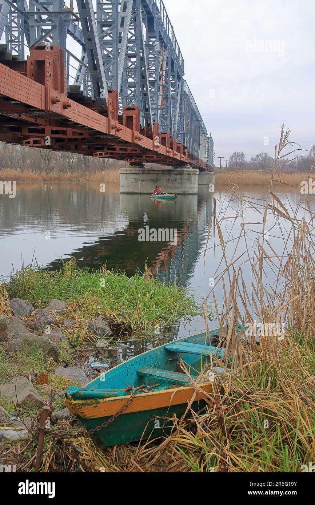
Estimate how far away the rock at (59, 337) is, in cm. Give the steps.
Edges: (53, 329), (68, 346)
Real size: about 31.5 cm
Size in pixels = sqrt((68 - 53)^2 + (346 - 329)^2) = 23 px
Focal length: about 480 px
Distance = focal length * real size / size in pixels = 480 * 31.5 / 23 = 657.4 cm
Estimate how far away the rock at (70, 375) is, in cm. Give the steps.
Edges: (56, 367), (89, 380)
Real size: about 39.5 cm
Size in pixels = sqrt((89 - 56)^2 + (380 - 367)^2) = 35 px
Distance = focal length * real size / size in pixels = 480 * 39.5 / 35 = 541.7 cm
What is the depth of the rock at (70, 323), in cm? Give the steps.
Edges: (62, 322), (76, 322)
Real size: about 21.8 cm
Size in pixels = 76 - 62 = 14 px
Distance = focal length * real size / size in pixels = 480 * 21.8 / 14 = 747.4 cm
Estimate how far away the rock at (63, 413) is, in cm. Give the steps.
Edges: (55, 418), (70, 412)
Real size: about 14.2 cm
Size in pixels = sqrt((70 - 55)^2 + (418 - 412)^2) = 16 px
Distance = focal length * real size / size in pixels = 480 * 14.2 / 16 = 426.0 cm
